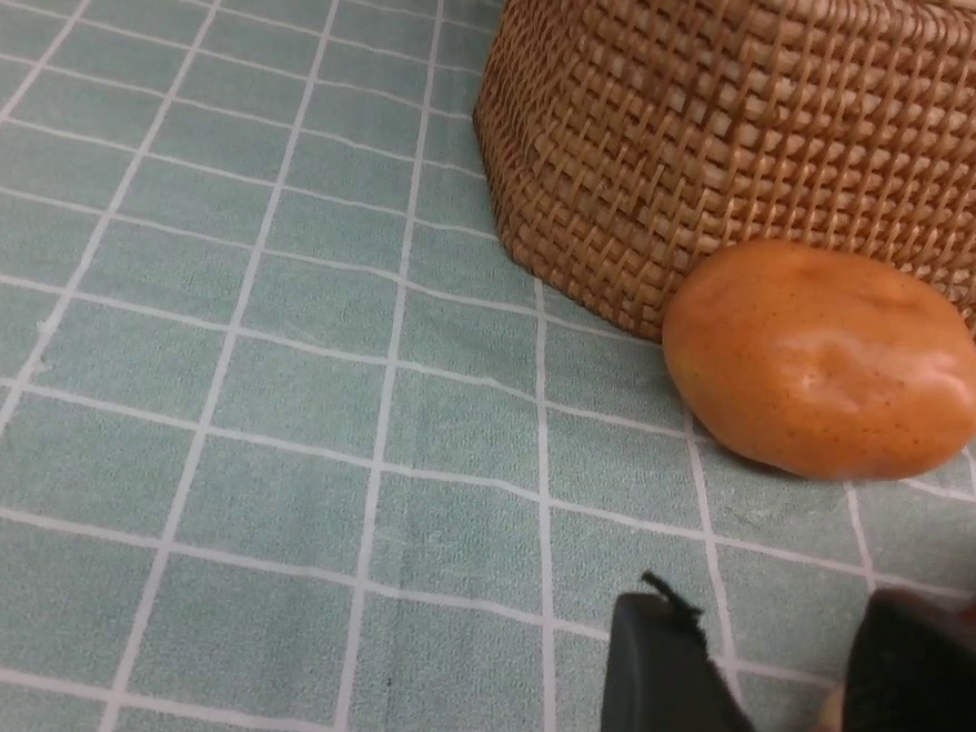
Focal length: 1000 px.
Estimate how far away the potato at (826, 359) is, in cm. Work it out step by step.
True size ≈ 6.8 cm
Endpoints: (802, 477), (849, 253)
Size in the image = sqrt((849 - 802)^2 + (477 - 253)^2) = 229 px
Distance = focal length * true size / size in the image = 1000 * 6.8 / 229 = 29.7 cm
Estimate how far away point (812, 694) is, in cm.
25.0
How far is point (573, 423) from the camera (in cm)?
30.3
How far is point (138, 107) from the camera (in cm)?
37.7
